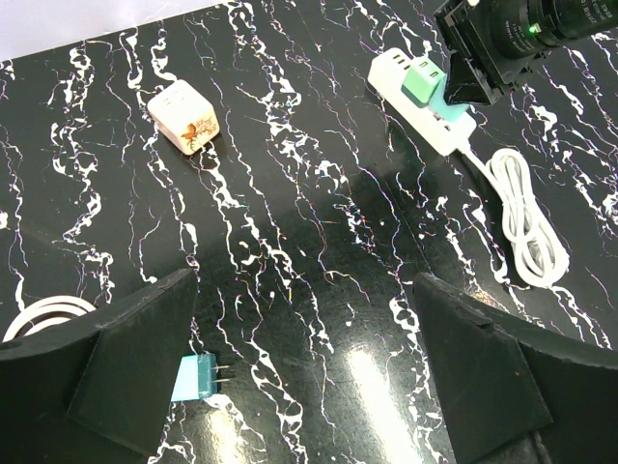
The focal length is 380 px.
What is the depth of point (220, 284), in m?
0.423
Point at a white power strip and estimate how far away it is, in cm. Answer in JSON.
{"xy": [445, 135], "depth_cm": 46.4}
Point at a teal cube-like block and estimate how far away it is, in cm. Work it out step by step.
Pixel: (423, 77)
Endpoints: (407, 72), (435, 89)
Size in pixels = sqrt((435 - 407)^2 + (89 - 72)^2) = 33 px
Actual size ≈ 4.0 cm
Distance from the camera = focal length * actual size / size in pixels = 380 * 4.0 / 33 = 46.1 cm
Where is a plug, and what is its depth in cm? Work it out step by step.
Pixel: (198, 382)
Endpoints: (196, 355), (201, 398)
Size in pixels = sqrt((201 - 196)^2 + (398 - 355)^2) = 43 px
Actual size ≈ 4.1 cm
Distance from the camera = focal length * actual size / size in pixels = 380 * 4.1 / 43 = 36.2 cm
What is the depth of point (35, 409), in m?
0.063
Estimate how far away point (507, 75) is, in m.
0.326
